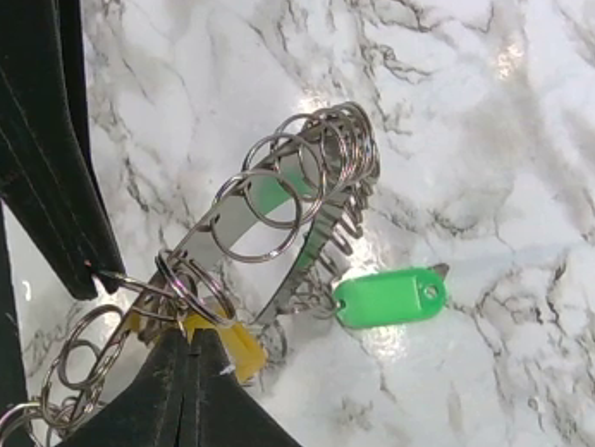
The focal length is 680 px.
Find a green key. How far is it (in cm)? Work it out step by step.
Location: (396, 296)
Edges: (339, 306), (444, 289)
Apparent size = √((444 − 339)² + (306 − 289)²) = 106 px
Real size ≈ 4.6 cm
Depth = focal length × real size ÷ apparent size = 680 × 4.6 ÷ 106 = 29.5 cm
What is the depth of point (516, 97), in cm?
31.2
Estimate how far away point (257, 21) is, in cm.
34.2
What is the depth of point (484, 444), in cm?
27.6
